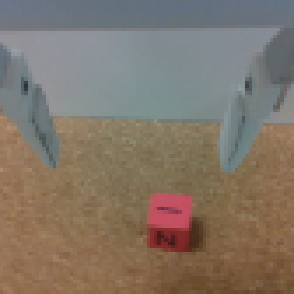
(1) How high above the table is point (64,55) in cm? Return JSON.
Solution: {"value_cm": 8.0}
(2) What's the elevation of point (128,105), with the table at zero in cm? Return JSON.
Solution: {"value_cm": 1.8}
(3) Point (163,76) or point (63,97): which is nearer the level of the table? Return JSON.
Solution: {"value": "point (63,97)"}
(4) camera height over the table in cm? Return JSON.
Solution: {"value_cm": 29.6}
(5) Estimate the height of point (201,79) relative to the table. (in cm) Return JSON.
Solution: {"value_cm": 5.3}
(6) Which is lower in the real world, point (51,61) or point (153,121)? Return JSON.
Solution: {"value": "point (153,121)"}
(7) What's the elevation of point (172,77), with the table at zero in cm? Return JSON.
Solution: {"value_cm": 5.6}
